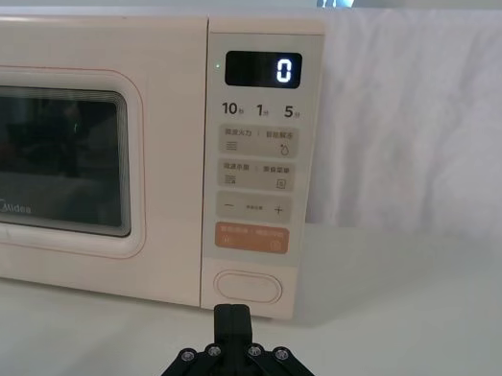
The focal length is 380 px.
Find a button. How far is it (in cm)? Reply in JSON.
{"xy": [242, 286], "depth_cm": 32.0}
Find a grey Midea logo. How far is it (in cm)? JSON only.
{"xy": [5, 207], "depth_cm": 34.6}
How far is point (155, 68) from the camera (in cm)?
27.7
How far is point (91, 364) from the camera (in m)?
0.285
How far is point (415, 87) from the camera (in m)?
0.552
